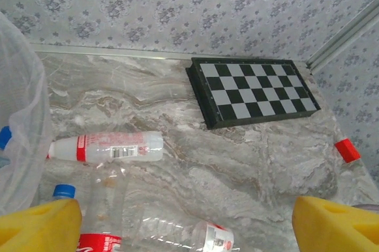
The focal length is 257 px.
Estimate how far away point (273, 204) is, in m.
0.548
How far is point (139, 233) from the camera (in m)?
0.424
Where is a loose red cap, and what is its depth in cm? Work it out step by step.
Location: (347, 150)
Endpoints: (341, 141), (354, 160)
Size in pixels = √((354 - 341)² + (160 - 141)²) = 23 px
Physical size ≈ 6.0 cm
Depth = focal length × physical size / size in pixels = 257 × 6.0 / 23 = 67.0 cm
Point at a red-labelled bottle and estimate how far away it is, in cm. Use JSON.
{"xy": [101, 220], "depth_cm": 41.3}
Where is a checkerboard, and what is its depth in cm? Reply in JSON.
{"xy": [254, 90], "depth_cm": 65.2}
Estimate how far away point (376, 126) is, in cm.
76.1
